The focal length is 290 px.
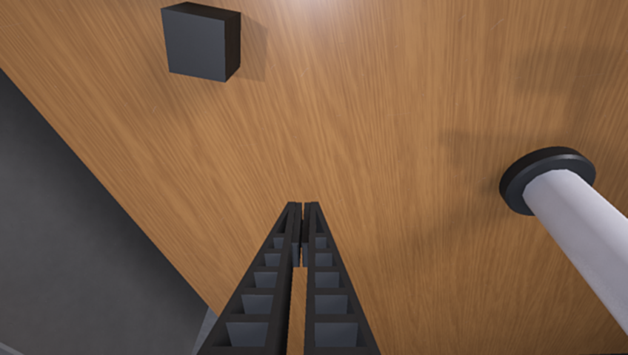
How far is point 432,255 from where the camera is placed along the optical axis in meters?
0.436

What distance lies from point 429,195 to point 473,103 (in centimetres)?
12.5

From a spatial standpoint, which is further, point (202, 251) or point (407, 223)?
point (202, 251)

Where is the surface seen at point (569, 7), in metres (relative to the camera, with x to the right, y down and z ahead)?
(0.212, -0.142, 0.238)

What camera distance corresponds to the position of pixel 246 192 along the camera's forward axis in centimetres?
38.4

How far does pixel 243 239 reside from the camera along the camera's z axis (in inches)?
17.40

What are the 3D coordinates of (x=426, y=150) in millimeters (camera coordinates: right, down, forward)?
(129, -31, 328)

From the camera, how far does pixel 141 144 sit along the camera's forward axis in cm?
34.8

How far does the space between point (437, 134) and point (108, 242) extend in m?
0.703

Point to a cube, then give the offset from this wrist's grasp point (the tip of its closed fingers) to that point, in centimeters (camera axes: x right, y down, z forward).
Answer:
(202, 41), offset (-8.4, -12.2, 11.9)

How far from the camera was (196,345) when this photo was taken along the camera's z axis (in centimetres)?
223.2

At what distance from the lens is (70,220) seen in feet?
1.867

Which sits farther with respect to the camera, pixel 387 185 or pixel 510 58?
pixel 387 185

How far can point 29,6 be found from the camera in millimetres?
264

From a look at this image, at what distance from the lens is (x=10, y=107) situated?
0.503 m

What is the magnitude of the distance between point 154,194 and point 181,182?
0.171 feet

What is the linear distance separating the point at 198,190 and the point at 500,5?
0.382 metres
